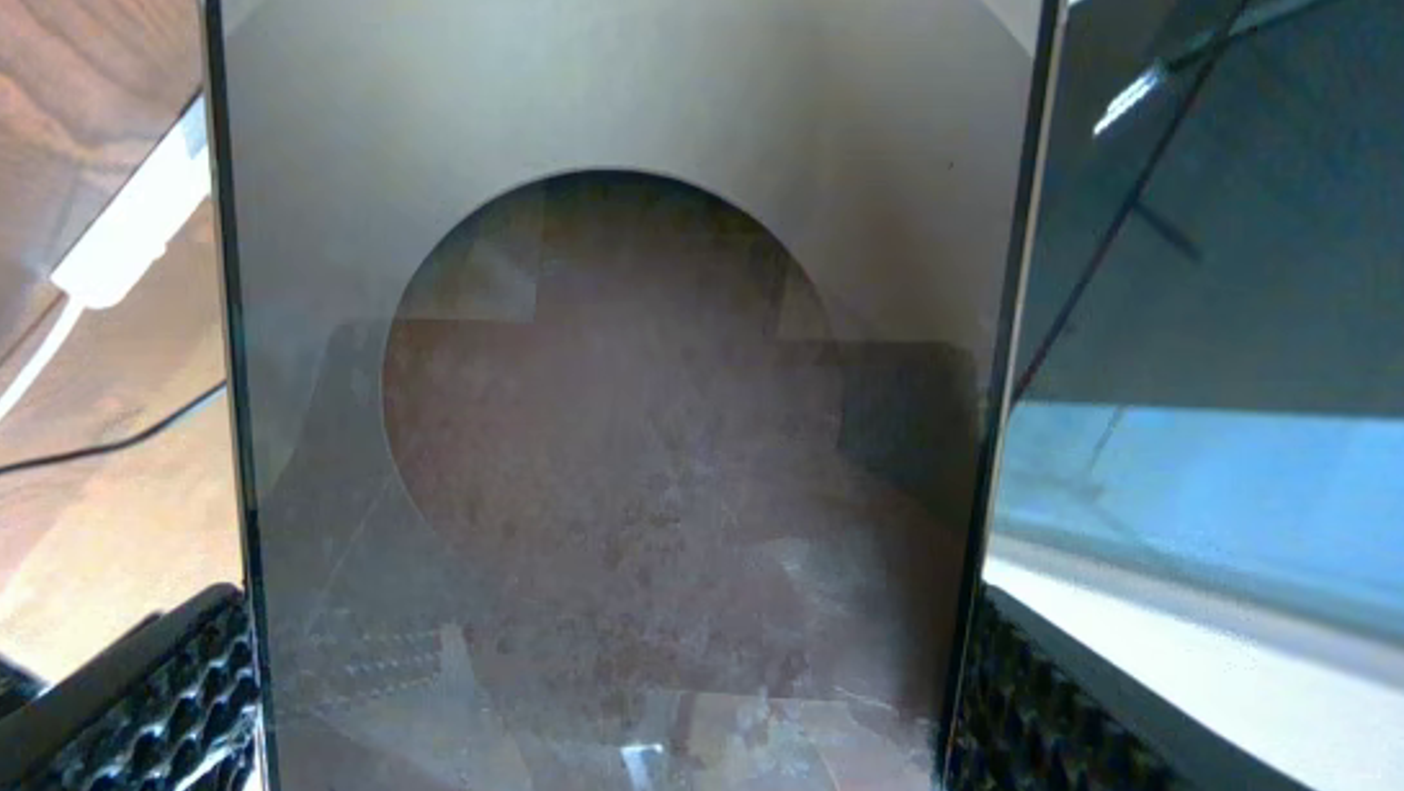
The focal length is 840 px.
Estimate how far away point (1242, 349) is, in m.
1.555
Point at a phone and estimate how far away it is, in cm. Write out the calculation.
Location: (629, 106)
Edges: (227, 334), (1011, 334)
Size in pixels = 1011 - 227 = 784 px
Physical size ≈ 7.8 cm
Depth = focal length × physical size / size in pixels = 840 × 7.8 / 784 = 8.4 cm
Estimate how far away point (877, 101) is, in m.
0.078
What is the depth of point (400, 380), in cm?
8.5
